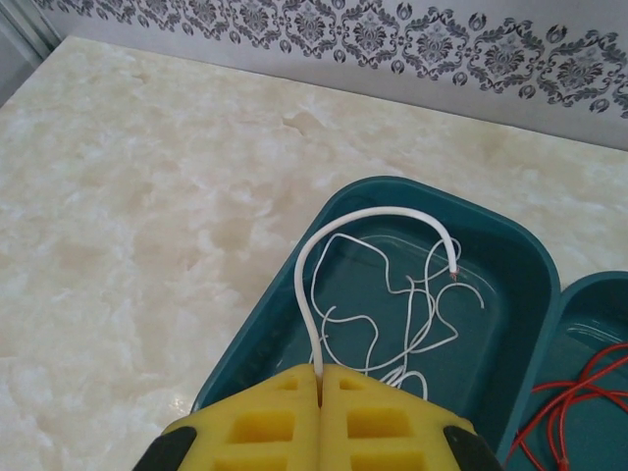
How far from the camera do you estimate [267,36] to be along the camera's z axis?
39.8cm

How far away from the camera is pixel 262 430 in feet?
0.24

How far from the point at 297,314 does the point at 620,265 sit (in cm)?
26.5

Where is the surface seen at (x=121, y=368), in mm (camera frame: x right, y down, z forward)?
(-156, 104, 309)

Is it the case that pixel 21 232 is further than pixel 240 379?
Yes

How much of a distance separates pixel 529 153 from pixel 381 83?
160 mm

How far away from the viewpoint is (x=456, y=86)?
36.8cm

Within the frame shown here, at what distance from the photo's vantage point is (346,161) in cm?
37.9

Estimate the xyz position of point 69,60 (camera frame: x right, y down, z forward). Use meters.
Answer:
(-0.314, -0.230, 0.489)

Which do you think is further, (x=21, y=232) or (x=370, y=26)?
(x=21, y=232)

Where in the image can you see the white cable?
[300,275]

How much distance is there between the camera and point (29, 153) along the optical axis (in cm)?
42.3

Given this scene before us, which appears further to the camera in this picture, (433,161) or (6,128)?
(6,128)

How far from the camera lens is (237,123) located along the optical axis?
0.41 metres

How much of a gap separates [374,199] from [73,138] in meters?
0.35

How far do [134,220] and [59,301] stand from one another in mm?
97

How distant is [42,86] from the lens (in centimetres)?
47.1

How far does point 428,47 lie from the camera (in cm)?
34.5
